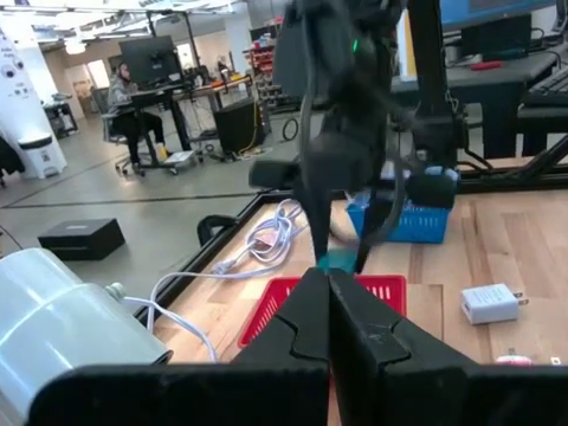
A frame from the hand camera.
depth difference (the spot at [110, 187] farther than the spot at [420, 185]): 4.06 m.
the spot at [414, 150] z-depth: 0.69 m.
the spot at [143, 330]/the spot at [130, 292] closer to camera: The spot at [143, 330].
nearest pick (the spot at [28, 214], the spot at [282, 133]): The spot at [28, 214].
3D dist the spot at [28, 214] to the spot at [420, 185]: 4.54 m.
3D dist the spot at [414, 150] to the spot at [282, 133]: 4.30 m.
